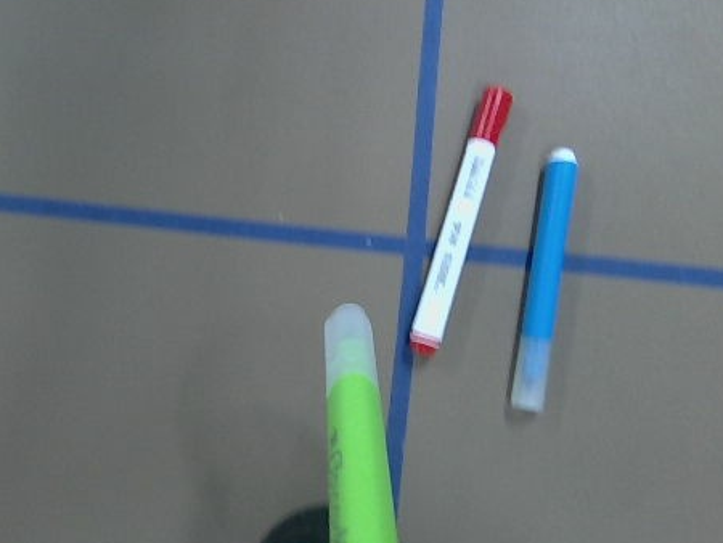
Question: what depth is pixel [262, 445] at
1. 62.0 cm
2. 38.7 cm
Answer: 2. 38.7 cm

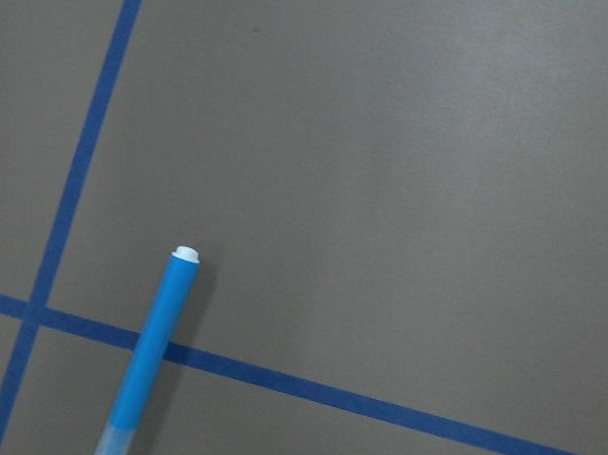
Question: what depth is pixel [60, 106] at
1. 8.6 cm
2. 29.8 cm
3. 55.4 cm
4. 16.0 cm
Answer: 2. 29.8 cm

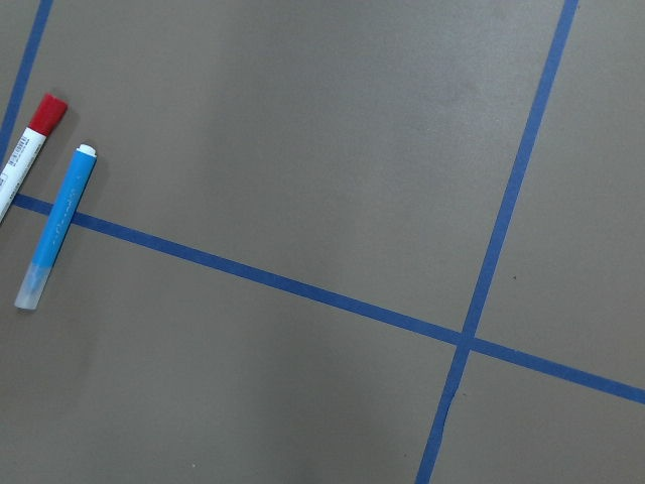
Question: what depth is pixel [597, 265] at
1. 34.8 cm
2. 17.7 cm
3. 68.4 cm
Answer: 1. 34.8 cm

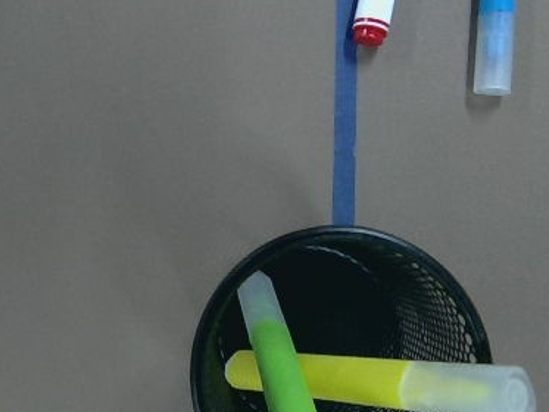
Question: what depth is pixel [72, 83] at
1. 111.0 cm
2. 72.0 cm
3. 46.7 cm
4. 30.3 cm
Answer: 4. 30.3 cm

